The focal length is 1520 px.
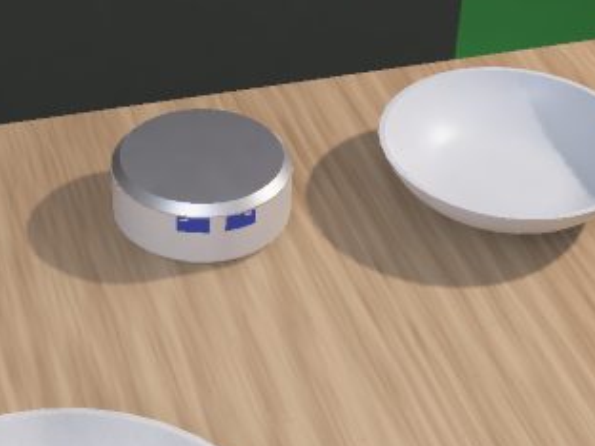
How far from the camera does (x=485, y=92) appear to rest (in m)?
0.790

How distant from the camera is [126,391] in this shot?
0.635 metres

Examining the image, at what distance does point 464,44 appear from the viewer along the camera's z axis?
2599 millimetres

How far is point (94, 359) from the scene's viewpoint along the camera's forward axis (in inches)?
25.59

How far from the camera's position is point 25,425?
562 millimetres
